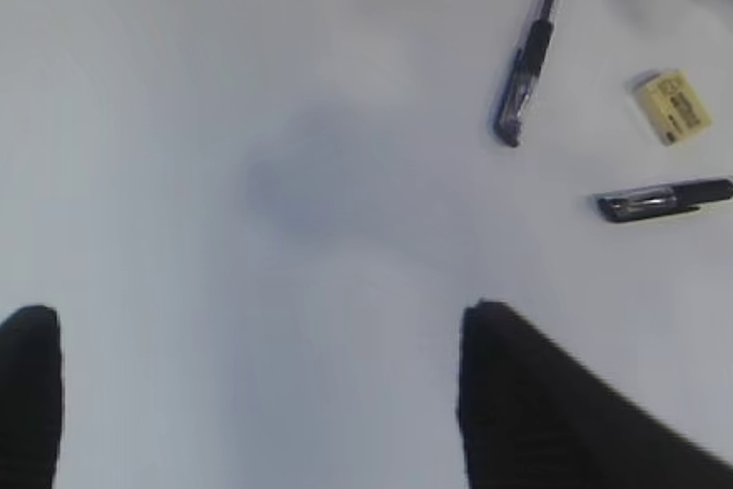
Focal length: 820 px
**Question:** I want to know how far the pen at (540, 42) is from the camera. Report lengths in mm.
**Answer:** 404 millimetres

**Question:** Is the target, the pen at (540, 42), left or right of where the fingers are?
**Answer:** right

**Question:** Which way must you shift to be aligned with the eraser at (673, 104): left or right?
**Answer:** right

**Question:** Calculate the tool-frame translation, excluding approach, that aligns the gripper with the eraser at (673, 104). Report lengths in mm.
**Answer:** 203 millimetres right, then 53 millimetres down

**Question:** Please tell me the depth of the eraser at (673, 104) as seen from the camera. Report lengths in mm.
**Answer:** 402 millimetres

